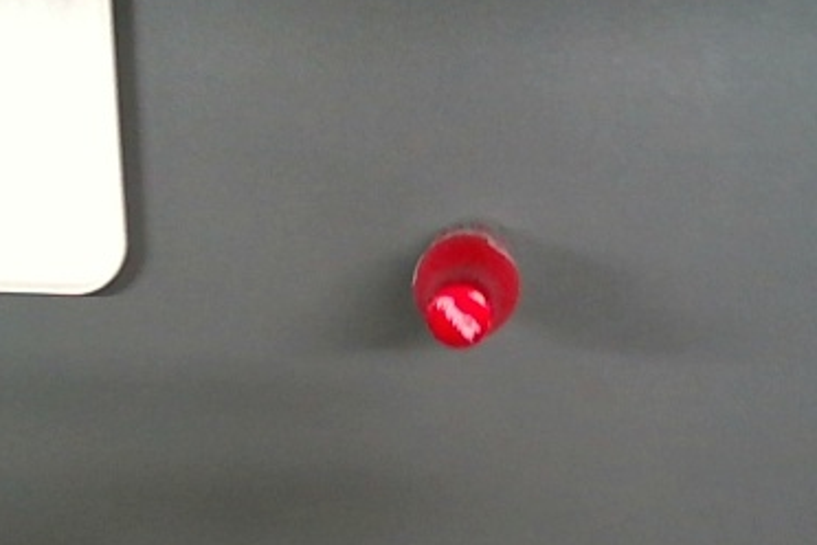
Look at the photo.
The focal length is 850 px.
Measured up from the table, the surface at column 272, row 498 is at 0.0 centimetres.
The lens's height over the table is 51.9 centimetres.
